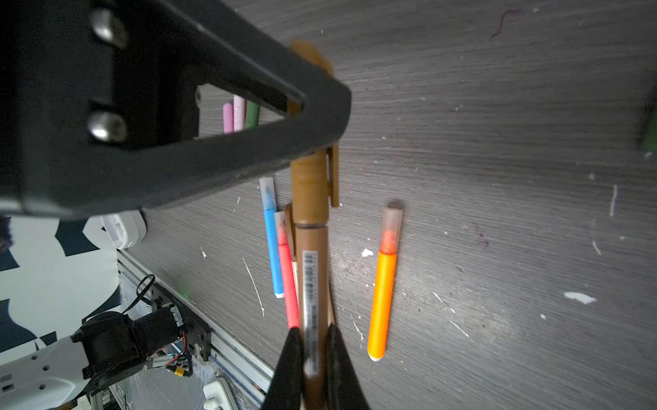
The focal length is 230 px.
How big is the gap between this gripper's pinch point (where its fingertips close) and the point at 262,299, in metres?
0.23

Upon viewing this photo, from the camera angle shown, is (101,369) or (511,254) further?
(101,369)

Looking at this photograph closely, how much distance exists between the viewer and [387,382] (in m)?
0.22

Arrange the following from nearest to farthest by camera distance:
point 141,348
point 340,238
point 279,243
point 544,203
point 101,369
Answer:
point 544,203, point 340,238, point 279,243, point 101,369, point 141,348

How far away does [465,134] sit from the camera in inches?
6.44

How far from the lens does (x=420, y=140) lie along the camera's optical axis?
0.18m

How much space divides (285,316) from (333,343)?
226 mm

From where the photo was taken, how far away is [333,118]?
0.07 meters

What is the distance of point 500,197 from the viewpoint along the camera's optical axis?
0.514 ft

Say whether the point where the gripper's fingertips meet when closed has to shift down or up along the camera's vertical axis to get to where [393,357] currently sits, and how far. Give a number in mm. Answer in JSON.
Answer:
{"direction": "down", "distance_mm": 80}

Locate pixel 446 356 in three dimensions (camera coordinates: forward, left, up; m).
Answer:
(0.188, -0.107, -0.115)

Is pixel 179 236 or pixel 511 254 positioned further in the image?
pixel 179 236

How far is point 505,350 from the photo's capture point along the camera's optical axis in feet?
0.54

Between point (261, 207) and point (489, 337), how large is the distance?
0.24 m

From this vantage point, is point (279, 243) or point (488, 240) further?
point (279, 243)

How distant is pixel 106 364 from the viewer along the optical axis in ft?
1.04

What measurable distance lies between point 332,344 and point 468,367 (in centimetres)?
16.9

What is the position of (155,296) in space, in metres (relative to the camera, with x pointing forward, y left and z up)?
(0.482, 0.333, -0.175)

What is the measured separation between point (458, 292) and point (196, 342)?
1.376ft

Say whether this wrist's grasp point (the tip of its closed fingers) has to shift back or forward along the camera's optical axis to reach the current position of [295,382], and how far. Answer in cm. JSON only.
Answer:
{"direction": "back", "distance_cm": 2.8}

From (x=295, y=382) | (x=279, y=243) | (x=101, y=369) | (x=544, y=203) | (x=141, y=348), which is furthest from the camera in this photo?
(x=141, y=348)

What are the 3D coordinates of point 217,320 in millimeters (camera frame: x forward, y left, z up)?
(375, 159, -173)

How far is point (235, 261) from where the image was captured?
1.083ft

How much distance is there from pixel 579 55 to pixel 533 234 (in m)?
0.10

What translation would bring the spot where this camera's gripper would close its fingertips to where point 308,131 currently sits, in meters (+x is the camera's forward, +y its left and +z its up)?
(-0.026, 0.001, 0.071)

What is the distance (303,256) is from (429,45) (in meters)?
0.18

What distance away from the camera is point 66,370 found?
0.943 feet
